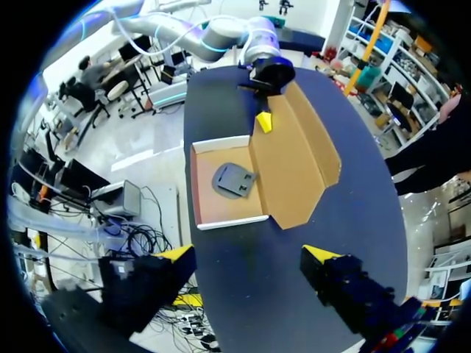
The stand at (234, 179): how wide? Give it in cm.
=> Around 9 cm
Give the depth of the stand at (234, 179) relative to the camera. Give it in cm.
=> Around 34 cm
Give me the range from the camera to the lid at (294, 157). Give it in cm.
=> Around 23 cm
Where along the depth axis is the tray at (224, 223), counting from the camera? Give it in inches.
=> Around 11 in
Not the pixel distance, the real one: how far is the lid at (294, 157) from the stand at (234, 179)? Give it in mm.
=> Around 153 mm
